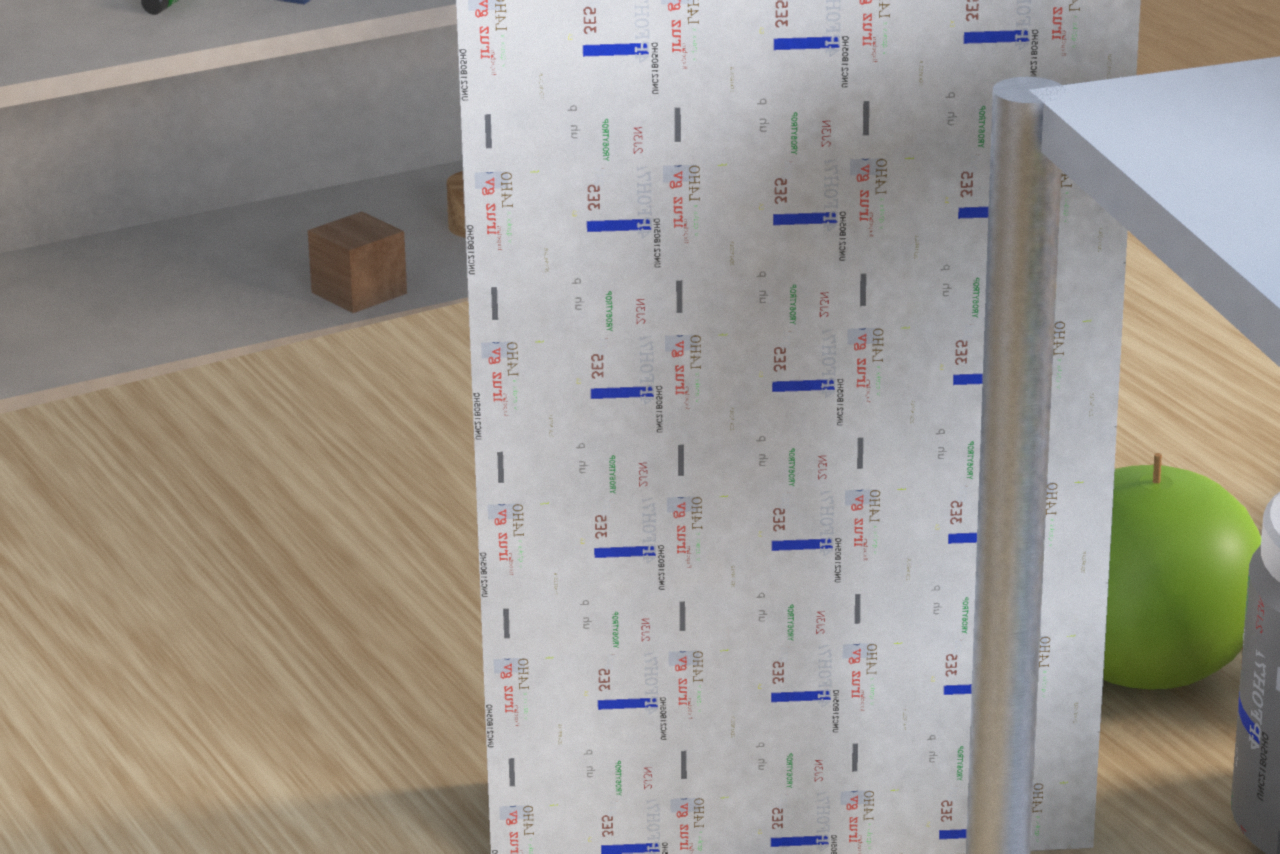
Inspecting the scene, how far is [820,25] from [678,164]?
56mm

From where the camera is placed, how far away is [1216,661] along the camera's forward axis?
113.1cm

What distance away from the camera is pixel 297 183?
224.7 centimetres

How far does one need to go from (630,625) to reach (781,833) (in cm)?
9.0

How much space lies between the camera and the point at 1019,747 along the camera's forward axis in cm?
93.6

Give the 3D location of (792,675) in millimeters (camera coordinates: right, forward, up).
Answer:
(46, 1035, -75)

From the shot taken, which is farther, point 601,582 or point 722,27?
point 601,582

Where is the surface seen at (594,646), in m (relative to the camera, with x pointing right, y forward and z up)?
(-0.014, 1.027, -0.066)

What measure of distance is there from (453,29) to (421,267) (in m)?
0.198

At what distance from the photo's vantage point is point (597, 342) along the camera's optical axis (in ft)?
3.217

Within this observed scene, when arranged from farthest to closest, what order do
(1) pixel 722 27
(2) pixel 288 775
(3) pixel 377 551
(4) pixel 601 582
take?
(3) pixel 377 551
(2) pixel 288 775
(4) pixel 601 582
(1) pixel 722 27

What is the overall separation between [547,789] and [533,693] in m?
0.035

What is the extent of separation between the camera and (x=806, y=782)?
3.455 ft

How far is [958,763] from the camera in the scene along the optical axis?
1053 mm

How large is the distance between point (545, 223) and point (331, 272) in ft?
3.725

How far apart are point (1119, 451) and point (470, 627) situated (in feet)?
0.903

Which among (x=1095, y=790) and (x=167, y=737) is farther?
(x=167, y=737)

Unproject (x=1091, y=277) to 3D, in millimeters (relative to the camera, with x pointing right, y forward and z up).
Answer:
(130, 980, 43)

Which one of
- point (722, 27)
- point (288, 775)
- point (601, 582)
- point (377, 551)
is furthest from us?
point (377, 551)

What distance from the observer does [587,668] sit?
40.55 inches

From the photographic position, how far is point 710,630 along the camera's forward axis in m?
1.026

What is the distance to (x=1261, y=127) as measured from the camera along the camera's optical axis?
0.833m
